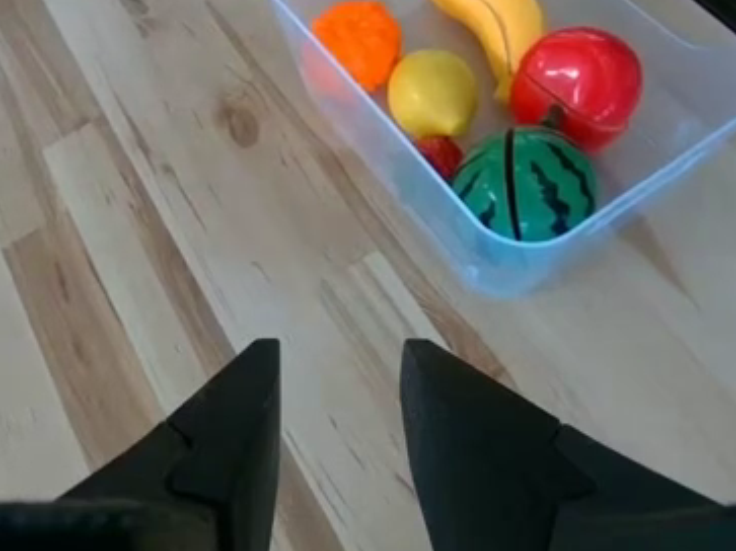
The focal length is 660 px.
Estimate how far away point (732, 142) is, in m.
0.32
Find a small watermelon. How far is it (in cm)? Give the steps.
Location: (524, 181)
Edges: (487, 142), (573, 228)
Size in the image = √((573 - 487)² + (228 - 142)²) = 122 px
Actual size ≈ 5.2 cm
Depth = focal length × actual size / size in the image = 660 × 5.2 / 122 = 28.1 cm
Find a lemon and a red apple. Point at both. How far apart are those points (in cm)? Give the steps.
Lemon: at (434, 84), depth ≈ 31.3 cm
Red apple: at (578, 82), depth ≈ 29.7 cm
Offset across the image ≈ 6.2 cm
Depth offset = 31.3 - 29.7 = 1.6 cm
Distance = √(offset across the image² + depth offset²) = √(6.2² + 1.6²) = 6.4 cm
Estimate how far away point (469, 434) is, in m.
0.08
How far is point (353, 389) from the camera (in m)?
0.30
